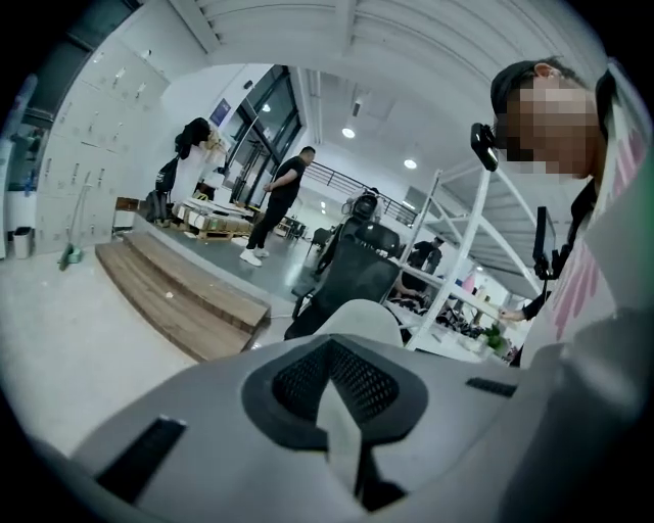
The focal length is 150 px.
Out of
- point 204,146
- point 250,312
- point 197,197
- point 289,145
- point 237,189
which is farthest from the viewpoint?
point 289,145

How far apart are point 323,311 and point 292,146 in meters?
6.162

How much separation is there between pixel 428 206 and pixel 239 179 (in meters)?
4.365

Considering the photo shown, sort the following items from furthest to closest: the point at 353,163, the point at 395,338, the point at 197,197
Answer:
the point at 353,163
the point at 197,197
the point at 395,338

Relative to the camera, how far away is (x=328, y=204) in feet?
20.867

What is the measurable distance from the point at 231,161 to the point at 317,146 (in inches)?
177.99

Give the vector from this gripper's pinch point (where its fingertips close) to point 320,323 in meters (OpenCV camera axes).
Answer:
(-0.055, 0.357, 0.839)

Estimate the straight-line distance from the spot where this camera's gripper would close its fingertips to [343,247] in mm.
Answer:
1040

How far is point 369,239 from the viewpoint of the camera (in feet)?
3.604

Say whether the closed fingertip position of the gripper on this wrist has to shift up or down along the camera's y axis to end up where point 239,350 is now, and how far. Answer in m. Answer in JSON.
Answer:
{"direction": "down", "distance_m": 0.524}

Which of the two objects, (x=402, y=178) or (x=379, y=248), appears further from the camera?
(x=402, y=178)

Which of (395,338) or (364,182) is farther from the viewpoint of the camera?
(364,182)

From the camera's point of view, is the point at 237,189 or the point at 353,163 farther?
the point at 353,163

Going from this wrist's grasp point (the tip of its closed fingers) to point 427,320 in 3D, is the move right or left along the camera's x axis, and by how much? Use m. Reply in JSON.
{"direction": "right", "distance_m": 0.517}

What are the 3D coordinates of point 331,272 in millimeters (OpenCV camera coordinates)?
(29, 88, 1113)

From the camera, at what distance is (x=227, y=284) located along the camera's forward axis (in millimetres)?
1246

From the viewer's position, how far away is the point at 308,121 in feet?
14.630

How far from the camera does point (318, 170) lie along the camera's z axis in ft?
19.971

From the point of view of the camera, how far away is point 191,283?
98.4 cm

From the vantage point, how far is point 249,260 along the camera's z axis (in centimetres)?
173.4

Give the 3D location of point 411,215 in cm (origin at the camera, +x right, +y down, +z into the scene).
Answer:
(373.6, -202.6, 620.1)

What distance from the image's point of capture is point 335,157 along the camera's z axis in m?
5.970

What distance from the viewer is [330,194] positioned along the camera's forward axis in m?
6.288

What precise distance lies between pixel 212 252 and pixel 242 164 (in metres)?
3.265

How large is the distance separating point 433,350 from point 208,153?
349.0 centimetres

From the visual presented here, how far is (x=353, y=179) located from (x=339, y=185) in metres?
0.634

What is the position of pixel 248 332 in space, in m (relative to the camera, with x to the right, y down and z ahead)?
(-0.563, 0.518, 0.964)
